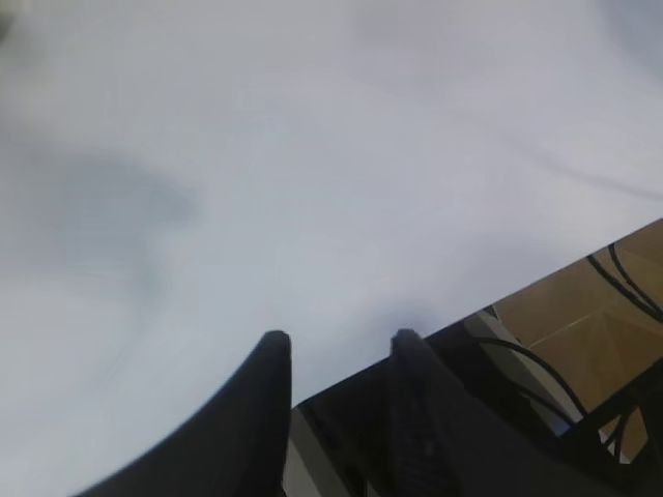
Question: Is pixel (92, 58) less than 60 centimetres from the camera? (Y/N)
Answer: Y.

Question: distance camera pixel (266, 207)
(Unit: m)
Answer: 0.331 metres.

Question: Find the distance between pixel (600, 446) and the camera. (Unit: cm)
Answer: 50.6 centimetres.

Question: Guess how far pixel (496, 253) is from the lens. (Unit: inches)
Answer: 14.3 inches.

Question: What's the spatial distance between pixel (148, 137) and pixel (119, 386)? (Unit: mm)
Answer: 155 millimetres.

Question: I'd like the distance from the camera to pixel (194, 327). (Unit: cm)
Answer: 32.4 centimetres.

